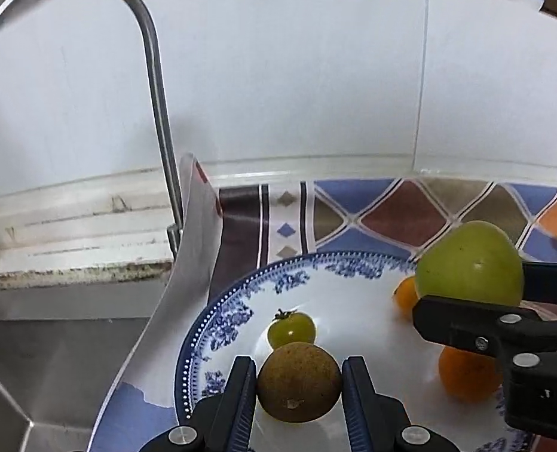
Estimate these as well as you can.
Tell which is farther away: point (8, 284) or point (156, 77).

Point (8, 284).

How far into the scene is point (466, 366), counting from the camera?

About 16.3 centimeters.

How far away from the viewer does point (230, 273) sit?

About 28.6 centimeters.

